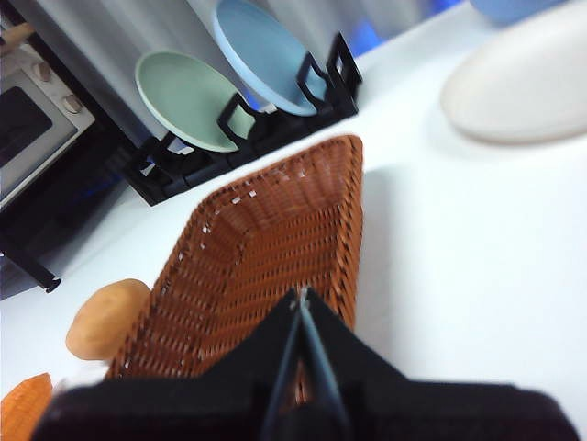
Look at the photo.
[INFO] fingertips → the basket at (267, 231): 31.8 centimeters
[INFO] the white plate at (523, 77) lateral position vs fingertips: right by 22.1 centimeters
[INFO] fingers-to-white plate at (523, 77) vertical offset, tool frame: up by 5.4 centimeters
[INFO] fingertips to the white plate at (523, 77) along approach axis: 33.2 centimeters
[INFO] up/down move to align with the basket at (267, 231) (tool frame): down by 9.8 centimeters
